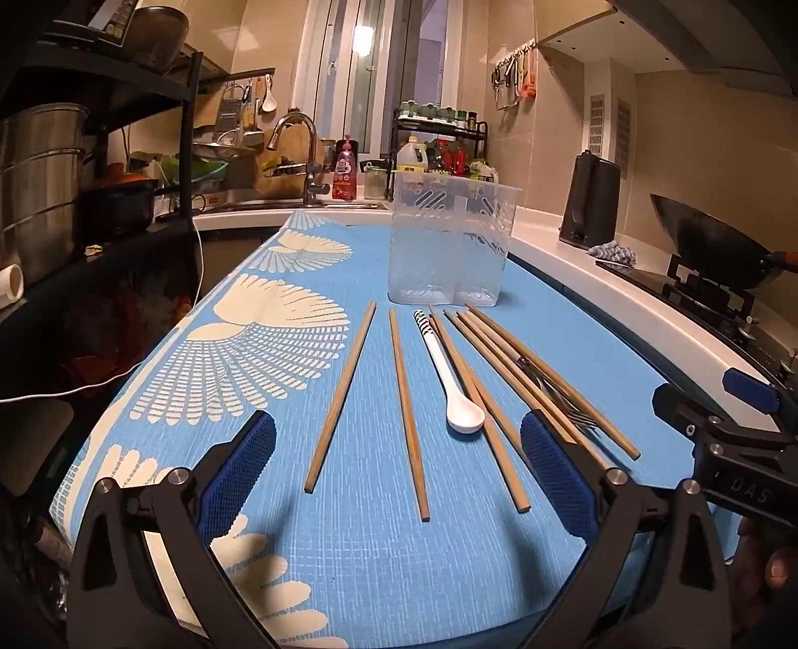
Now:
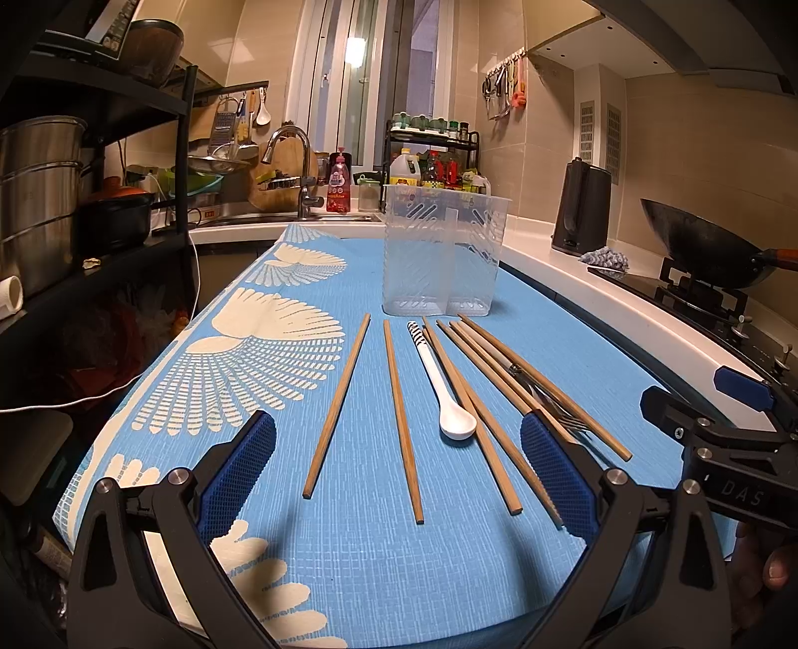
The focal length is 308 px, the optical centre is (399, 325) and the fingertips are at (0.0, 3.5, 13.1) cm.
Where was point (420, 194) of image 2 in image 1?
[428, 182]
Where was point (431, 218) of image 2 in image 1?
[439, 207]
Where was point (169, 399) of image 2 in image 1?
[168, 387]
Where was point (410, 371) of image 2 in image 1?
[416, 361]
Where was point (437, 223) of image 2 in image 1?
[444, 212]
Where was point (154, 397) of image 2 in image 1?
[153, 385]
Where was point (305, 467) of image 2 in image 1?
[307, 460]
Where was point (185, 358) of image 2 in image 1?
[186, 345]
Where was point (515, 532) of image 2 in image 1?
[522, 531]
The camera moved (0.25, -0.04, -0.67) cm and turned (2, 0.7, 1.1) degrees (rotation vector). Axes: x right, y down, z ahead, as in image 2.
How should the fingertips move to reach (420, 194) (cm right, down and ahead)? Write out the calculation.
Same point in image 1: (428, 182)
Lens distortion: small
With the camera's turn undone = (428, 182) rotated by (-2, -0.7, -1.1) degrees = (421, 195)
Shift in x = 421 - 420 = 1 px, too small to triangulate
Depth by eye: about 32.2 cm
Right of the camera: about 2.4 cm
Down from the camera: about -14.6 cm
From the fingertips = (right, down, depth) - fingertips = (2.4, -14.6, 32.2) - (0.0, 3.5, 13.1) = (2.4, -18.1, 19.1) cm
Between the fingers? no
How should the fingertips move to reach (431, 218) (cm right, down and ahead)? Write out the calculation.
Same point in image 1: (439, 207)
Lens distortion: small
With the camera's turn undone = (439, 207) rotated by (-2, -0.7, -1.1) degrees = (433, 219)
Shift in x = 433 - 431 = 2 px, too small to triangulate
Depth by eye: about 33.8 cm
Right of the camera: about 3.7 cm
Down from the camera: about -12.2 cm
From the fingertips = (right, down, depth) - fingertips = (3.7, -12.2, 33.8) - (0.0, 3.5, 13.1) = (3.7, -15.7, 20.7) cm
Between the fingers? no
